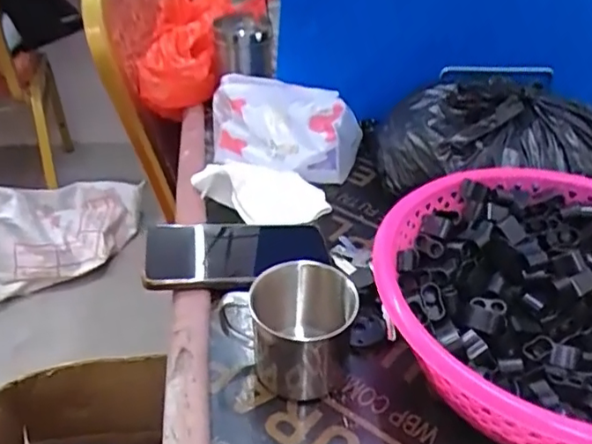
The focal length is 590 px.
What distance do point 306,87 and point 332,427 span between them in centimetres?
34.2

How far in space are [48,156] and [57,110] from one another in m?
0.222

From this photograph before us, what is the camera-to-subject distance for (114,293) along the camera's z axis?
58.48 inches

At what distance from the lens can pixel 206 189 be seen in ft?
1.964

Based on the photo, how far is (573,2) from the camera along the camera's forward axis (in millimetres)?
705

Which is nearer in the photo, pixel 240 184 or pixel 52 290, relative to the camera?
pixel 240 184

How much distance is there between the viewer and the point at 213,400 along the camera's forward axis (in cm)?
42.8

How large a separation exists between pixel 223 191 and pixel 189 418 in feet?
0.828

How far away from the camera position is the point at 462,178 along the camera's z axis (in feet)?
1.605

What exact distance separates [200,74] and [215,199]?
224 mm

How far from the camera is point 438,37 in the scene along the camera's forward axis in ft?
2.114

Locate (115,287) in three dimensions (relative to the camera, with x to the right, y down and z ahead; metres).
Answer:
(-0.454, 0.166, 1.490)

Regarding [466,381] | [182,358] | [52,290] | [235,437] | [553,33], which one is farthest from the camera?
[52,290]

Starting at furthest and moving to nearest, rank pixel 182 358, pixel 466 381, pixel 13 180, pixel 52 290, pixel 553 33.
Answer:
pixel 13 180, pixel 52 290, pixel 553 33, pixel 182 358, pixel 466 381

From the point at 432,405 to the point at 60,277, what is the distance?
1.249 meters

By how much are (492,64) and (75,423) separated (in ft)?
2.222

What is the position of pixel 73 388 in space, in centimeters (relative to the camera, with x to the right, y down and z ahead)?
(-25.6, 19.1, 68.1)

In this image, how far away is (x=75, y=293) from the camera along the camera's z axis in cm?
147.6

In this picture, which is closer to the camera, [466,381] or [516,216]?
[466,381]

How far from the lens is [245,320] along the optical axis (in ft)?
1.610

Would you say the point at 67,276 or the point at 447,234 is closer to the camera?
the point at 447,234

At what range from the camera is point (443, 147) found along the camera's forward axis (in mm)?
560

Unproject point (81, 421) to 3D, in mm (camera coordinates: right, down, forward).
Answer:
(-267, 248, 734)
